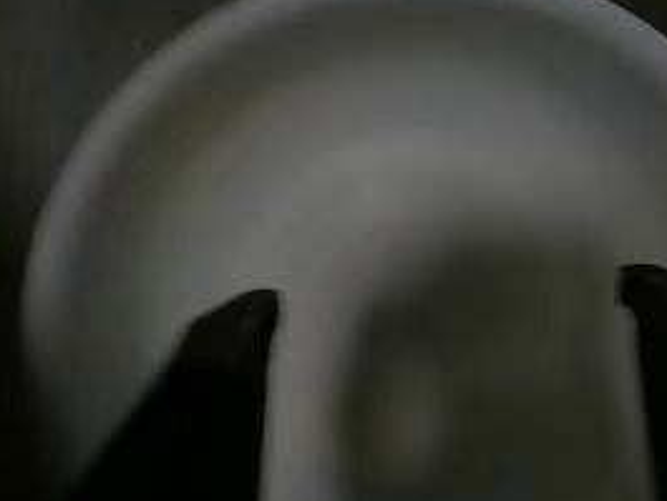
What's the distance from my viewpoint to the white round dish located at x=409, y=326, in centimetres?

15.8

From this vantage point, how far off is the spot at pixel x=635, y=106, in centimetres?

14.5

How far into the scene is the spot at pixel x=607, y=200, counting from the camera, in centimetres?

15.1

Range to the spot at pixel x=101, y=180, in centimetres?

14.1

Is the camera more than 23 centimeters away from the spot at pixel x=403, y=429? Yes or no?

no

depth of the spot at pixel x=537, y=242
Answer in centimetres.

15.4

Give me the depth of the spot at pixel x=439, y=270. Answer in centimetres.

15.7

